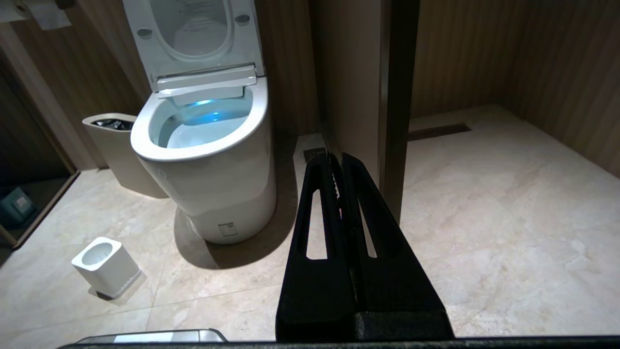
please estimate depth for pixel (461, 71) That's 139.9 centimetres.
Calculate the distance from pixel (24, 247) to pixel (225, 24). The distance is about 105.3 centimetres.
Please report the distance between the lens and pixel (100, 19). That's 113.0 centimetres.
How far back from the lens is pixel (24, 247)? Looks like 110.0 centimetres.
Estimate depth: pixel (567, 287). 77.0 centimetres.
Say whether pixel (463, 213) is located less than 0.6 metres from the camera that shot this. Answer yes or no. no
